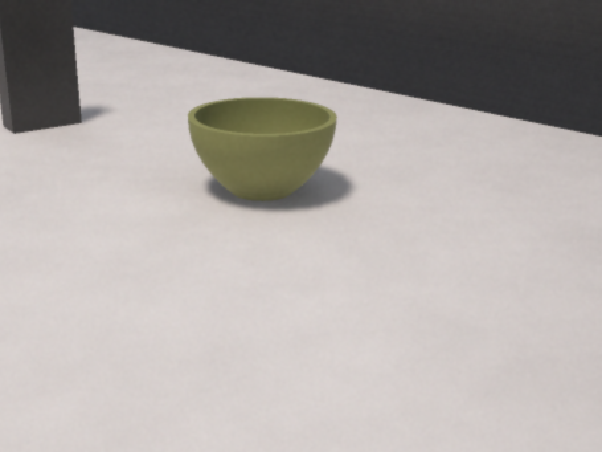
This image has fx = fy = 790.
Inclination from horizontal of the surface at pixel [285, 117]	78°
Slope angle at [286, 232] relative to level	0°
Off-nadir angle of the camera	67°
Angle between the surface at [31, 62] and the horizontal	90°
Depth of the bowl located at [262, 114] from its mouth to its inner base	4.3 cm
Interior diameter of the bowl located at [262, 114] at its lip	8.0 cm
